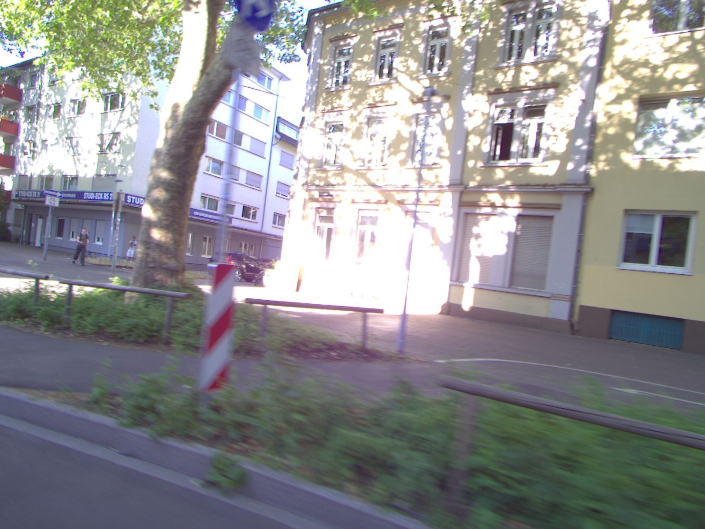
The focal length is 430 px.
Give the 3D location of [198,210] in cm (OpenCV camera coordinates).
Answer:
(-1096, -366, 3092)

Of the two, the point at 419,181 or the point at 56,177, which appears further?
the point at 56,177

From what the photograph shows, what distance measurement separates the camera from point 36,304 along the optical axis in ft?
22.0

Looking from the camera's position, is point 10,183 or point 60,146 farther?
point 10,183

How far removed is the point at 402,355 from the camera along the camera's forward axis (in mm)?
7727

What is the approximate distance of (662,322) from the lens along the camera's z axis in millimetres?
13201

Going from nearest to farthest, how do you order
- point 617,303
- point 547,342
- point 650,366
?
point 650,366, point 547,342, point 617,303

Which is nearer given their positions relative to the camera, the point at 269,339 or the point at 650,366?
the point at 269,339

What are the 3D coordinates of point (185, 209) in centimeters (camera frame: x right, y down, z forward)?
(-342, -107, 886)

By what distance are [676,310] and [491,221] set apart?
6.13 metres

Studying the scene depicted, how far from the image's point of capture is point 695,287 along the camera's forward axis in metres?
12.7

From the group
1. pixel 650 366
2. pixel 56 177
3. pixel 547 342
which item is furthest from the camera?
pixel 56 177

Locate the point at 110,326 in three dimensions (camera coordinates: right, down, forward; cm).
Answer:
(-372, 92, 660)

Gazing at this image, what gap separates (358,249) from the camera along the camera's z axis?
1914cm

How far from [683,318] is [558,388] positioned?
8866mm

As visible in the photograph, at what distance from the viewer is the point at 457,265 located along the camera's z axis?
650 inches

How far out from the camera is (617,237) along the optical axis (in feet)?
45.1

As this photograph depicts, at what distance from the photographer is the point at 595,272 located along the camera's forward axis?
14011mm

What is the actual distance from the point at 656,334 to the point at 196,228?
2873 cm

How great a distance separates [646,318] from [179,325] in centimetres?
1338

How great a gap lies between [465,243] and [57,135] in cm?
3339

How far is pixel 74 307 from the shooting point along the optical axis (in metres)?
7.07

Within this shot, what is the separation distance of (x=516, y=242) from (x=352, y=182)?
7353 mm
